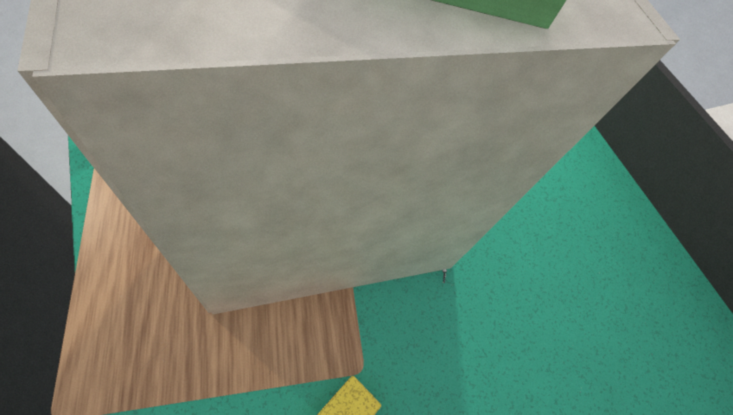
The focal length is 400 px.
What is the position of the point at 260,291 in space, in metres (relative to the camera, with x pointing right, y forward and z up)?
(-0.145, 0.547, -0.115)

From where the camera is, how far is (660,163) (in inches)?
30.91

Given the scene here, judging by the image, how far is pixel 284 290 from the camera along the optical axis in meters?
0.566

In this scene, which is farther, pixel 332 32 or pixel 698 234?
pixel 698 234

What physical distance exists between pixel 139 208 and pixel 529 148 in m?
0.330

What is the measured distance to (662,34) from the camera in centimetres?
28.1

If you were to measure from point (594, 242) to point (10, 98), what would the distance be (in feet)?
7.066

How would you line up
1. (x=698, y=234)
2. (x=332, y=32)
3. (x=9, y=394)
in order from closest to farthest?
(x=332, y=32) → (x=698, y=234) → (x=9, y=394)

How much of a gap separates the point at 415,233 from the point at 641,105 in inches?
24.39

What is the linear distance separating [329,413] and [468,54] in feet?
1.568

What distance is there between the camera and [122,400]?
52.0cm

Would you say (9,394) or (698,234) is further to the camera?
(9,394)

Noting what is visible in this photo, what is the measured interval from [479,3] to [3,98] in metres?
2.113

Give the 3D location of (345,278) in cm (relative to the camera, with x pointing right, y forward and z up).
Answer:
(-3.1, 58.9, -10.5)

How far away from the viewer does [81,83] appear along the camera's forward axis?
0.194 m

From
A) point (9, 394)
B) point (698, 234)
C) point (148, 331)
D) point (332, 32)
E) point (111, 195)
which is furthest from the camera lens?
point (9, 394)

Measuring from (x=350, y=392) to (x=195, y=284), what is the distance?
9.93 inches

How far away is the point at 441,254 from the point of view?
597 millimetres

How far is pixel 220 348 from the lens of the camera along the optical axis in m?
0.567

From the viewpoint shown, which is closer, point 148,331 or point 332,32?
point 332,32

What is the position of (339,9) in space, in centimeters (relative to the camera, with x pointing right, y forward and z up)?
(-1.6, 24.1, 11.9)

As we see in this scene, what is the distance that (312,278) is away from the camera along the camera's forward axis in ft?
1.808

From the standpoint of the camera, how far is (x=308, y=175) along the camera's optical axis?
31.5 centimetres
